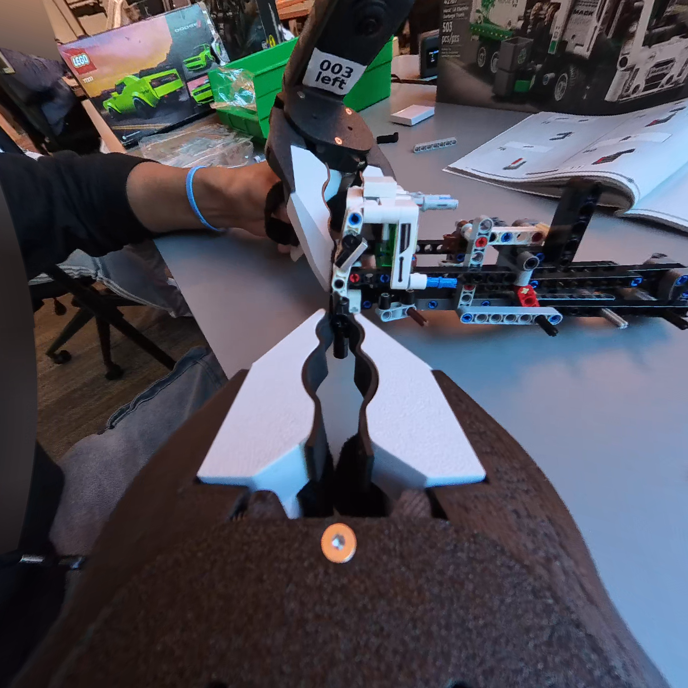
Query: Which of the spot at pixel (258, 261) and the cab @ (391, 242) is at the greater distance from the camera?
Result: The spot at pixel (258, 261).
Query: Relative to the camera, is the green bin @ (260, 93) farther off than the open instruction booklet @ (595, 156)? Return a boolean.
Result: True
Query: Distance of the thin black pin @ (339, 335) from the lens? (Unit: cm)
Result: 14.1 cm.
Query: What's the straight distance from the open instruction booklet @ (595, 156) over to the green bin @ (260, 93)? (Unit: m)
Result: 0.440 m.
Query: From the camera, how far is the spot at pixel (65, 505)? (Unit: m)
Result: 0.324 m.
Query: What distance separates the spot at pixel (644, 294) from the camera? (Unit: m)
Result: 0.165 m.
